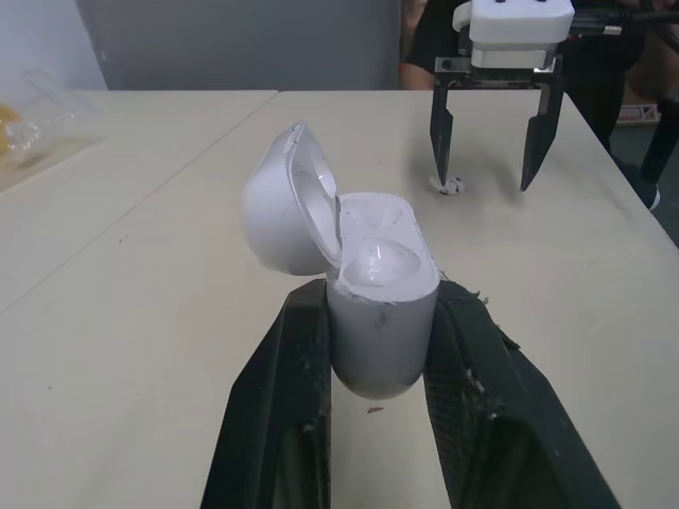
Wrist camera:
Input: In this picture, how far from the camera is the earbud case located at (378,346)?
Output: 0.074 metres
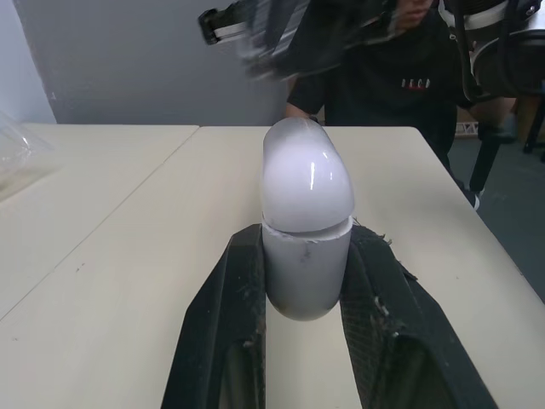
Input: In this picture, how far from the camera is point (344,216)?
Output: 0.072 metres
